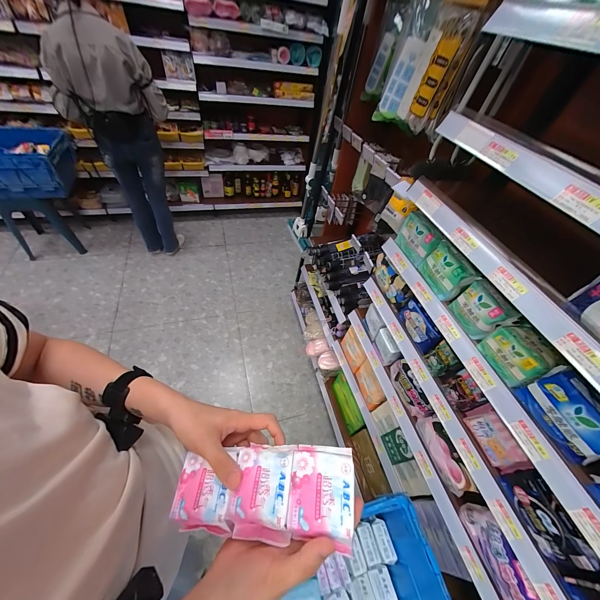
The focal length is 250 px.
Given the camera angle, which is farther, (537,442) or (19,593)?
(537,442)

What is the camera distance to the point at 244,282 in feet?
7.220

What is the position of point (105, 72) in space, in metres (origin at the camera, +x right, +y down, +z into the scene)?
(-1.049, -1.226, 1.356)

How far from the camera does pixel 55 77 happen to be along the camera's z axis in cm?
133.6

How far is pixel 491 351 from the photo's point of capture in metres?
0.521

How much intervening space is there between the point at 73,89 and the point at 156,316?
4.431 feet

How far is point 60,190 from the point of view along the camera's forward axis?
1.796 metres

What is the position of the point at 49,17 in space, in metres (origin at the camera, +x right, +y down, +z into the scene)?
(-1.535, -1.732, 1.545)

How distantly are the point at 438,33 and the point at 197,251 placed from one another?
2.215m

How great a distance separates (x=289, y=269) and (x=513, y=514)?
2.026 m

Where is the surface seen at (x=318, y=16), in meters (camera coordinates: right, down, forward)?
(0.128, -2.000, 1.779)

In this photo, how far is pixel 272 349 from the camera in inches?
69.65

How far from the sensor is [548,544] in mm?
465

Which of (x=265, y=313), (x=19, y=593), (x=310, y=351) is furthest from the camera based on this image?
(x=265, y=313)

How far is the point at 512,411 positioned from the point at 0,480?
713 mm

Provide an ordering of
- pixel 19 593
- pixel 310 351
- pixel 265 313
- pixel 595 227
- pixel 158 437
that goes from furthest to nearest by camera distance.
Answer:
pixel 265 313 > pixel 310 351 > pixel 158 437 > pixel 595 227 > pixel 19 593

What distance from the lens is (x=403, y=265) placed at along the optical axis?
0.729 m

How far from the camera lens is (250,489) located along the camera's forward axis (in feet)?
0.904

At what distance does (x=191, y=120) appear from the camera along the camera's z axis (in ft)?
7.451

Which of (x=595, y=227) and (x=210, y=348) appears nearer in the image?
(x=595, y=227)

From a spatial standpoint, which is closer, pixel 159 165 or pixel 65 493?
pixel 65 493

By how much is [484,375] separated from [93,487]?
660 millimetres

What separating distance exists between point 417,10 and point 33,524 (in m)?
1.138
